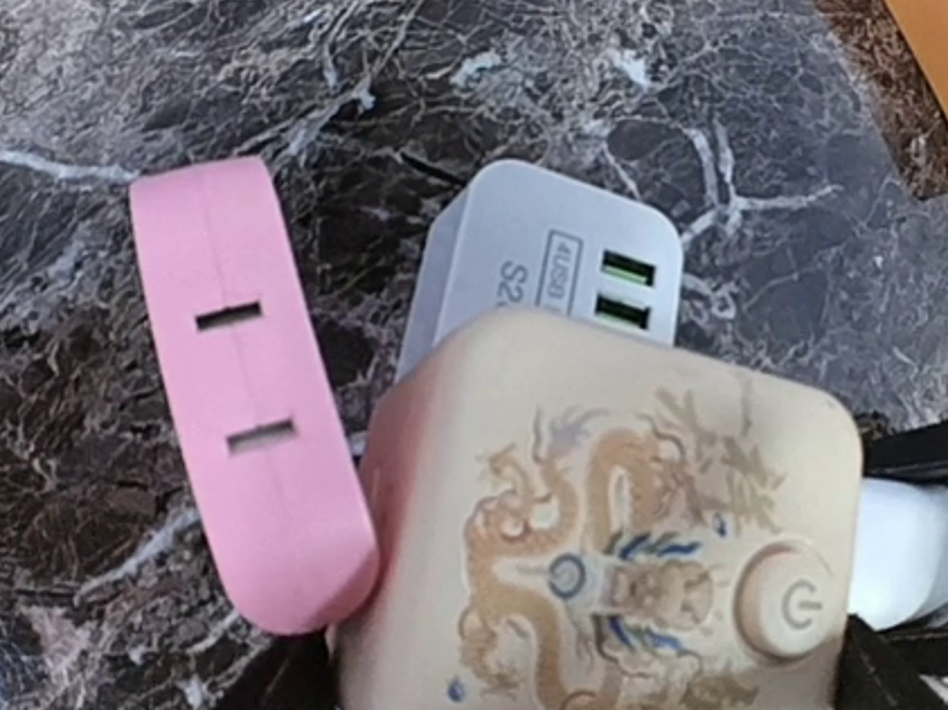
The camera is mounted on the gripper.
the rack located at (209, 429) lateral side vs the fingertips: Not visible
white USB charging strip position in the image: (534, 246)
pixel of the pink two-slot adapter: (253, 393)
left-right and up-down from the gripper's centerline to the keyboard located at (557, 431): No keyboard visible
